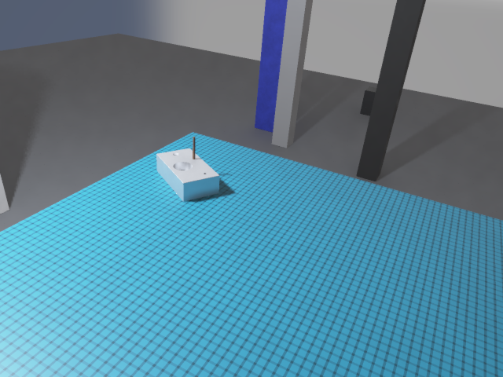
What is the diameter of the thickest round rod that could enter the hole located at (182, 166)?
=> 4.0cm
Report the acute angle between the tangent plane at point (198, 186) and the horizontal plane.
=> 90°
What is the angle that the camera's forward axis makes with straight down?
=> 61°
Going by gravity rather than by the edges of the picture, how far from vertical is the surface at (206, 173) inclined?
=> 89°
